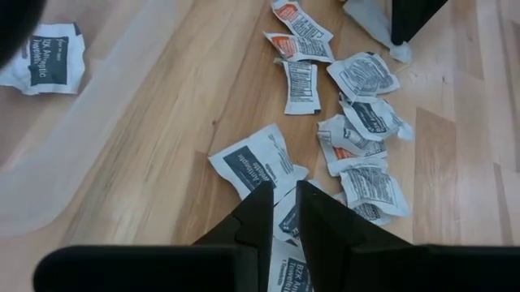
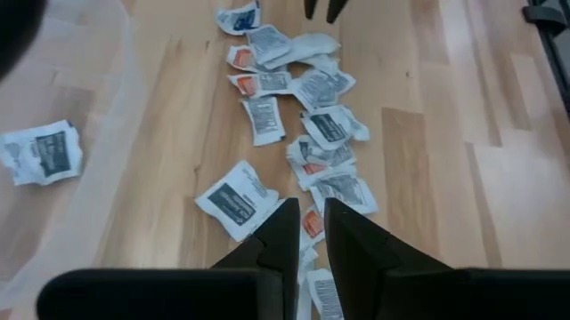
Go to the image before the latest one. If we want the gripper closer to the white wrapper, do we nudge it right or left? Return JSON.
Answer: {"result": "left"}
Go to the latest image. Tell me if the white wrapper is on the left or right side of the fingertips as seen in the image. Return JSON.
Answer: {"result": "left"}
